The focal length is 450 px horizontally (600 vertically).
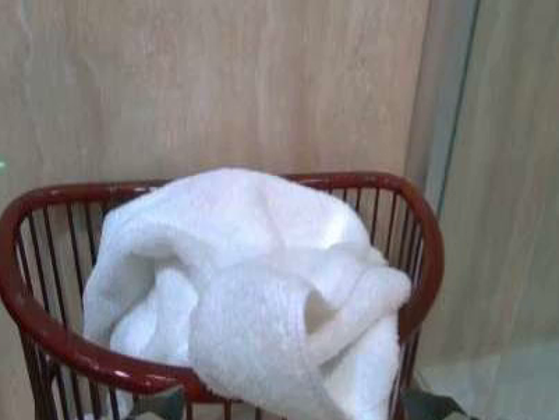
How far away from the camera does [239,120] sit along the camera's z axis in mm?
489

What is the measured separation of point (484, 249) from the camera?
1.596 ft

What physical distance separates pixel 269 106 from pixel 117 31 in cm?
16.1

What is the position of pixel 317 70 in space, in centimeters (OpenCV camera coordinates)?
(4.1, -11.2, 49.7)

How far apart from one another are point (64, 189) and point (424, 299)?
34.5cm

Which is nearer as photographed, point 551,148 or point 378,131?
point 551,148

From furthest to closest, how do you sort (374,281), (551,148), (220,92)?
(220,92), (551,148), (374,281)

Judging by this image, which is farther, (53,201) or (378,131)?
(378,131)

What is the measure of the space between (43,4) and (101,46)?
52 mm

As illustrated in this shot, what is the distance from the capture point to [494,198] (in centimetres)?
47.0

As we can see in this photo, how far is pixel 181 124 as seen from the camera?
0.472 meters

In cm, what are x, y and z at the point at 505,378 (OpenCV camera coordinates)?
(23.6, 13.2, 46.5)

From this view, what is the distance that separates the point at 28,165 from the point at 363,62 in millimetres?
357

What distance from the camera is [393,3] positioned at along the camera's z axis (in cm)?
49.9

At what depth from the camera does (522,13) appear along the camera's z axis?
16.86 inches

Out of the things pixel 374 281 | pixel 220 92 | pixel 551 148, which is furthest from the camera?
pixel 220 92

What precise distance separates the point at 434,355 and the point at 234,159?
0.314 metres

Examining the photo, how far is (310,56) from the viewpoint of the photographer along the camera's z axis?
0.490 m

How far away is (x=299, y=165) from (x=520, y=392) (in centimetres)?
29.1

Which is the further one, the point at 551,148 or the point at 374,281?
the point at 551,148

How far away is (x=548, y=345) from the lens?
414mm

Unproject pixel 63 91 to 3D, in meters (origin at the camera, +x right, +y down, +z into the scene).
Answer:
(-0.204, -0.084, 0.429)

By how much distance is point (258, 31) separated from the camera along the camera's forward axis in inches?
18.33
